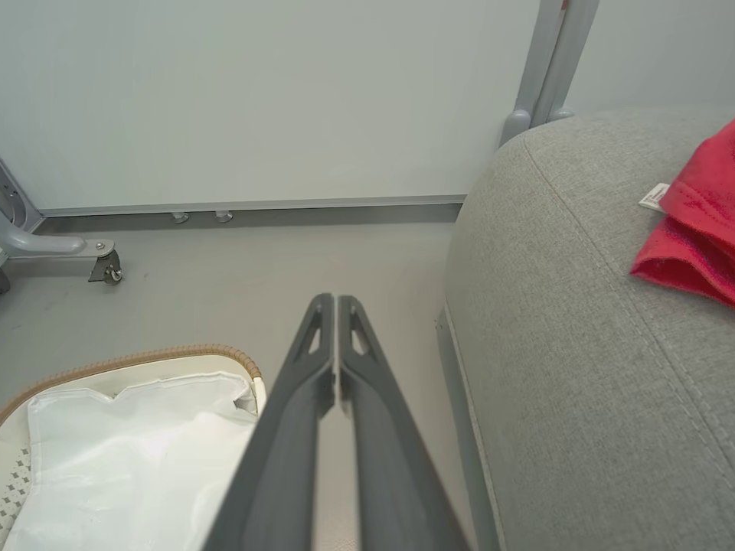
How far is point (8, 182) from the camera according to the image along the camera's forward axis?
0.646 m

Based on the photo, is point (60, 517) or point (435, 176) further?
point (435, 176)

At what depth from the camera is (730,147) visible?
0.747 ft

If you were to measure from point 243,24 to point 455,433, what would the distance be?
0.635 m

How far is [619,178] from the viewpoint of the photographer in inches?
11.61

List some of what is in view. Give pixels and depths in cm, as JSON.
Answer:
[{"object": "seat", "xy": [582, 366], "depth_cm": 24.2}, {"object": "basket", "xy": [137, 359], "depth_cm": 39.6}, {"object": "floor", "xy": [260, 282], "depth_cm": 67.8}]

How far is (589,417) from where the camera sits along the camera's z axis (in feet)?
0.751

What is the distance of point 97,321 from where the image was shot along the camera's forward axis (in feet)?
2.007

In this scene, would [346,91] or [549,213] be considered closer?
[549,213]

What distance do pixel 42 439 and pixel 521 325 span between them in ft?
1.655

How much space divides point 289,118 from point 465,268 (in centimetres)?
40.0

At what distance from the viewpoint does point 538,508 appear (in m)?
0.263

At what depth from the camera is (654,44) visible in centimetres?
57.1

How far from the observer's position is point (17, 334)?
0.588 metres

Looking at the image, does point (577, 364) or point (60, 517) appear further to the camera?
point (60, 517)

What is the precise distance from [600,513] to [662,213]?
186mm

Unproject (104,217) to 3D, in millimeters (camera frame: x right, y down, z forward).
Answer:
(-625, -138, 821)

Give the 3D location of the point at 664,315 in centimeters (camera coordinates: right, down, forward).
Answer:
(16.1, 2.2, 22.1)
